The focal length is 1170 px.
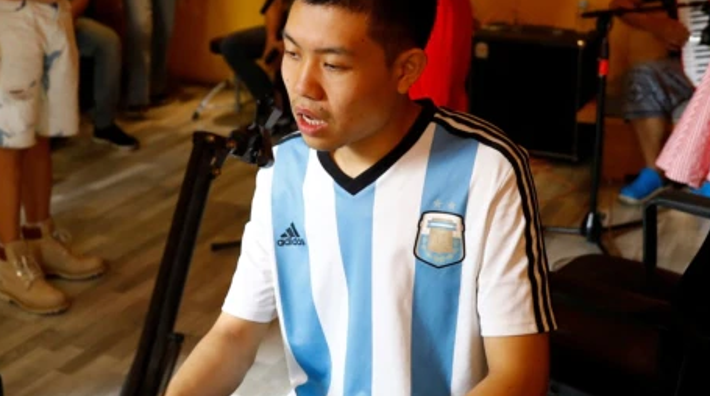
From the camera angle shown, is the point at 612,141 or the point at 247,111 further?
the point at 247,111

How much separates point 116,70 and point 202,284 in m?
2.02

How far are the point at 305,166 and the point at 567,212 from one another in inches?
116

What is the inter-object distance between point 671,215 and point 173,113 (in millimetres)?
2659

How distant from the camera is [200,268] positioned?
3788mm

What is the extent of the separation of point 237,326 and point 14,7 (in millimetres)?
2034

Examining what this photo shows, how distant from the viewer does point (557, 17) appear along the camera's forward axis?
5.45 m

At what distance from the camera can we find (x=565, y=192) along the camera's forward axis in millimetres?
4605

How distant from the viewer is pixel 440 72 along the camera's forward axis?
3.21 meters

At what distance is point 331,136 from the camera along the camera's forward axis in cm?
142

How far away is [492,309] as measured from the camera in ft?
4.69

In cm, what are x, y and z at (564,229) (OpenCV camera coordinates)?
(72, 11, 411)

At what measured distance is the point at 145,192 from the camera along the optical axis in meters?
4.60

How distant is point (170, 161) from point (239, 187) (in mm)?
504

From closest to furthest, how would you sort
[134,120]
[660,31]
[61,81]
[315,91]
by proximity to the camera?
[315,91] < [61,81] < [660,31] < [134,120]

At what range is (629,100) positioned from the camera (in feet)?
14.7

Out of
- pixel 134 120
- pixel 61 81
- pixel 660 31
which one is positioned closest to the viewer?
pixel 61 81

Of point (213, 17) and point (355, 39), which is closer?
point (355, 39)

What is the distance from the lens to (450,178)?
1.45m

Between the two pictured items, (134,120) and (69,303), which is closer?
(69,303)

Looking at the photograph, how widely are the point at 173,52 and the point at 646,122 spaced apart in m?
3.09

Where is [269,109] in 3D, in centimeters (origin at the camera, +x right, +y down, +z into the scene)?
(-8, -8, 104)

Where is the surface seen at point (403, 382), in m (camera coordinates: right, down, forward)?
(0.06, 0.23, 1.47)
